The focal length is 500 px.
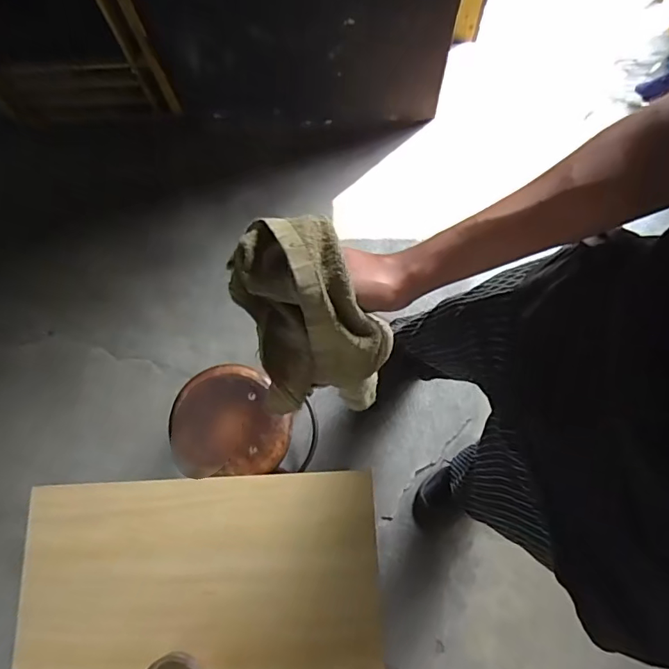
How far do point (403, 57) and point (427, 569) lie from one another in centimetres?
139.9

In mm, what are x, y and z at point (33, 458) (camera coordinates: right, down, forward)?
(-860, 355, 1419)

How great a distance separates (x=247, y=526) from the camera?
84.2cm

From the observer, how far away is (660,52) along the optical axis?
1.715 m

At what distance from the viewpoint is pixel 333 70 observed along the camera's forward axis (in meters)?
1.418

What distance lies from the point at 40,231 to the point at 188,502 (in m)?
1.136

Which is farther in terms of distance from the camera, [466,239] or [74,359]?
[74,359]

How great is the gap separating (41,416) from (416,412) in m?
1.086

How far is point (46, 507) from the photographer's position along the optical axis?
0.863 metres

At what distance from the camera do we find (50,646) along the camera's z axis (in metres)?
0.802

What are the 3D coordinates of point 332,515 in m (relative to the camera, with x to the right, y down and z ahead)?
(-0.004, 0.308, 0.845)

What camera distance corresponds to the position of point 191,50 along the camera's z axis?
4.414ft

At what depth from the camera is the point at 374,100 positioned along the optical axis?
4.991 ft

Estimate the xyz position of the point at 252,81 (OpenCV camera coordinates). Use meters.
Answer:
(-0.236, -0.733, 1.440)

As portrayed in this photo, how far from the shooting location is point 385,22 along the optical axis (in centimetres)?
130.0

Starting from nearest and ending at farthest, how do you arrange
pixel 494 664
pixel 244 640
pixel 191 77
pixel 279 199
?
pixel 244 640 → pixel 494 664 → pixel 191 77 → pixel 279 199

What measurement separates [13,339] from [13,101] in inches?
27.47

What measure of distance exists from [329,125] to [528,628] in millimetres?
1554

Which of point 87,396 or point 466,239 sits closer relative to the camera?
point 466,239

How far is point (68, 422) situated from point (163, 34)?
108.7 cm

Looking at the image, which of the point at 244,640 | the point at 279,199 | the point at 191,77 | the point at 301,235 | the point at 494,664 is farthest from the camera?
the point at 279,199

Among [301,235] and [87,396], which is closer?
[301,235]

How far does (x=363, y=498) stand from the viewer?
855mm
